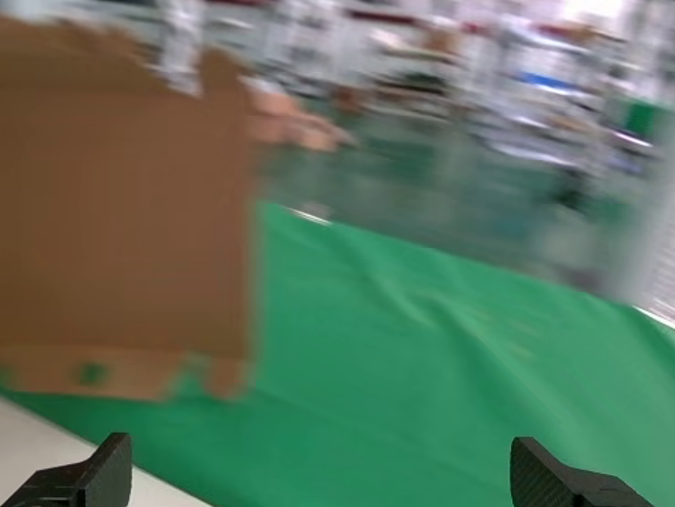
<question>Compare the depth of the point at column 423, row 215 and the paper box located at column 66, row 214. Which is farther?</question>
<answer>the point at column 423, row 215</answer>
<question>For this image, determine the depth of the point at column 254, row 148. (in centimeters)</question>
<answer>36.1 cm</answer>
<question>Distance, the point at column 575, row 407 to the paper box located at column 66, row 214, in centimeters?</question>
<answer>47.4 cm</answer>
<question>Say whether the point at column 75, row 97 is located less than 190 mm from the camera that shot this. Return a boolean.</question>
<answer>false</answer>
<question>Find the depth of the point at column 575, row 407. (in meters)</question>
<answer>0.519 m</answer>
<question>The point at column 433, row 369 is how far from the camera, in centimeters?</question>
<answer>54.5 cm</answer>
